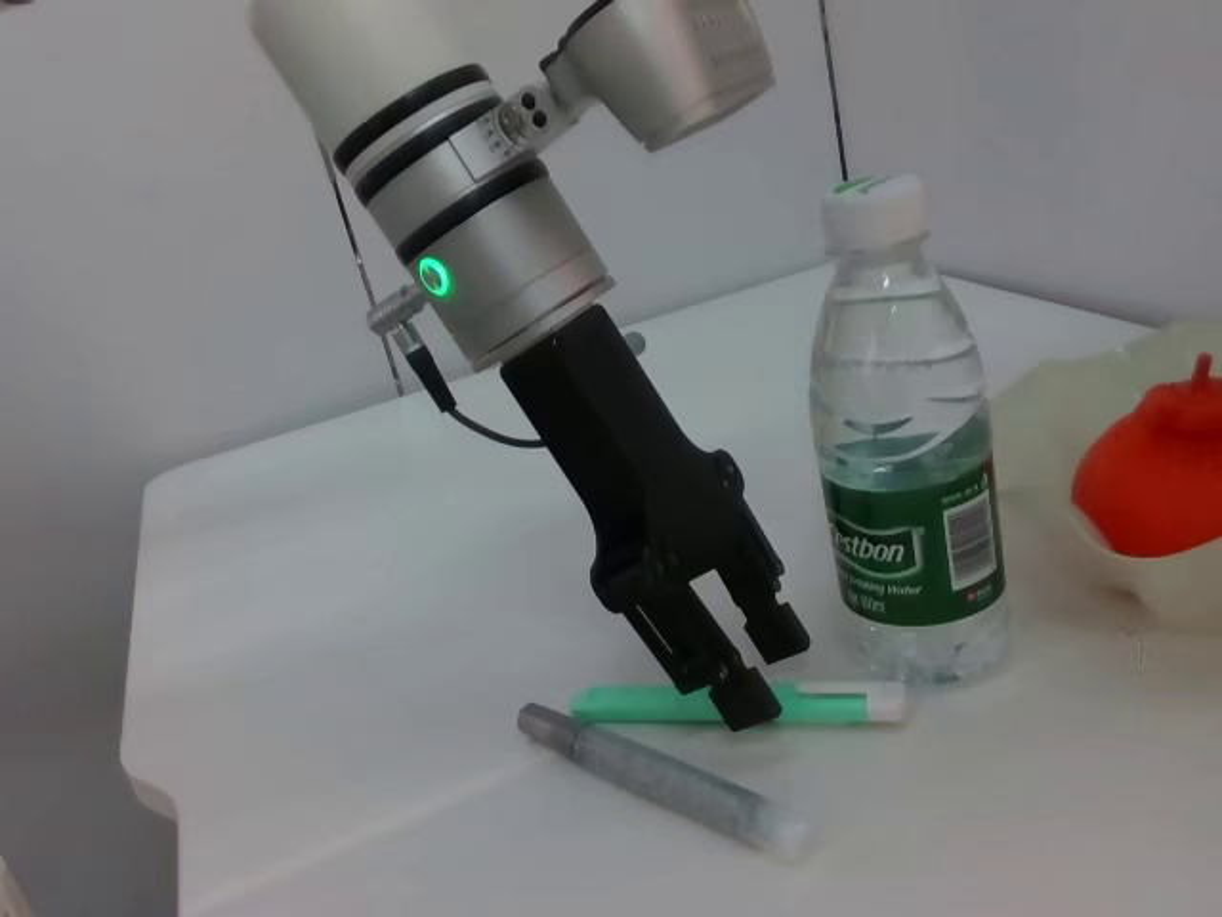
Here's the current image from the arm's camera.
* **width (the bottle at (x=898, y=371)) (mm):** 56
